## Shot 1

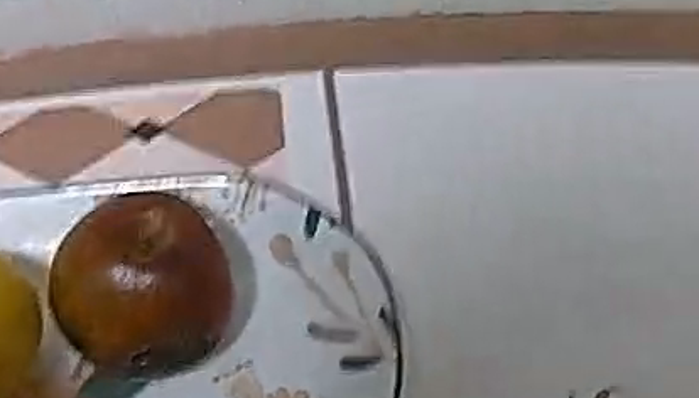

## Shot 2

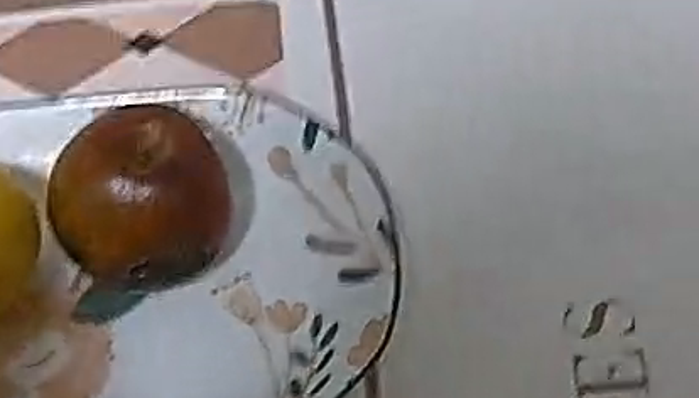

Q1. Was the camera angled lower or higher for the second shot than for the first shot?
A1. Lower.

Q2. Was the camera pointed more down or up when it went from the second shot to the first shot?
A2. Up.

